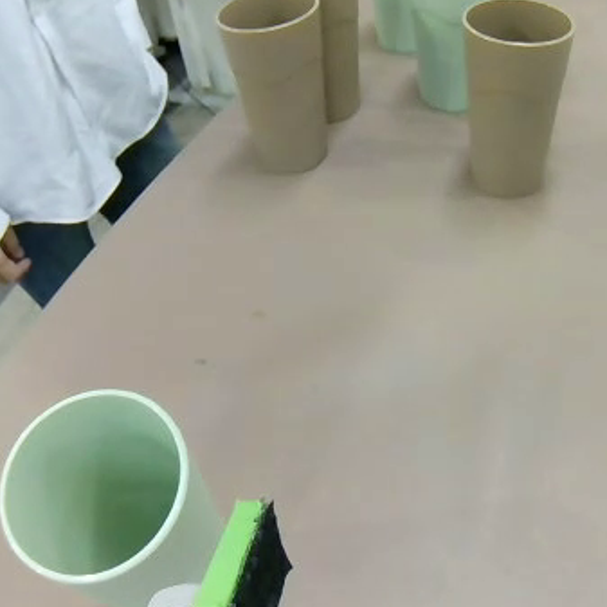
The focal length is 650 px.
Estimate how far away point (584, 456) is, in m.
0.409
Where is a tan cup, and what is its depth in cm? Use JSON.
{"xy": [523, 107], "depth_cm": 48.6}
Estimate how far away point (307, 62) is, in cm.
52.0
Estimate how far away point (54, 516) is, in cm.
26.6
